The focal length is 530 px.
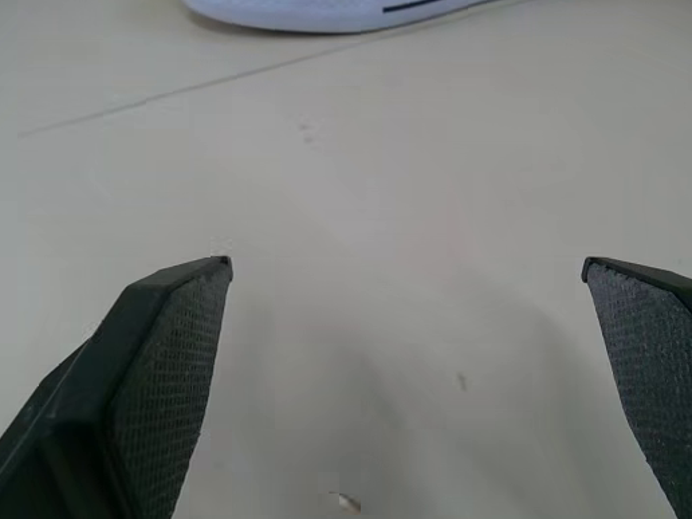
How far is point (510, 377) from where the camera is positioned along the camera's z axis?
0.423 feet

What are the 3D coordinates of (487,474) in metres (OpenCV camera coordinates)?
(0.030, 0.046, 0.114)

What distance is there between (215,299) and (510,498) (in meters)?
0.072

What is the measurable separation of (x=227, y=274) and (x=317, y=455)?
0.045 m

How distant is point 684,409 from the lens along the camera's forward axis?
7.1 cm

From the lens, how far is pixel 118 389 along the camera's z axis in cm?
6.2

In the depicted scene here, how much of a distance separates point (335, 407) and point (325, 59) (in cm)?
18.6

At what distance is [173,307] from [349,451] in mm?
61

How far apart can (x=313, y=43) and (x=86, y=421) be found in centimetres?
24.4

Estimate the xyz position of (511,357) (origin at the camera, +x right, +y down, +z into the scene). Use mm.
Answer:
(42, 24, 133)

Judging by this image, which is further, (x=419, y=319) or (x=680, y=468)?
(x=419, y=319)

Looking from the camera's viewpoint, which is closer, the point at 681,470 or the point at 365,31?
the point at 681,470

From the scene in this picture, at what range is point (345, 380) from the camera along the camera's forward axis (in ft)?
0.429

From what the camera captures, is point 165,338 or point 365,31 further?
point 365,31

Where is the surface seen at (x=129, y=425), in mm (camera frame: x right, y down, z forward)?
(-25, 19, 63)

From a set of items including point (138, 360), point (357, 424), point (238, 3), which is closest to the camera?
point (138, 360)

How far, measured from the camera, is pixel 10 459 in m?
0.057

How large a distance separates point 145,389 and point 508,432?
0.084 meters

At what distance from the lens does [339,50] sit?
0.860ft

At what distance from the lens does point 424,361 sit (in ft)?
0.444

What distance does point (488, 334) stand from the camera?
138 millimetres

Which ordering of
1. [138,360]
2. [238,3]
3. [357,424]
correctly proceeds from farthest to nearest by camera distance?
1. [238,3]
2. [357,424]
3. [138,360]

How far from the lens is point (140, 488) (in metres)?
0.066
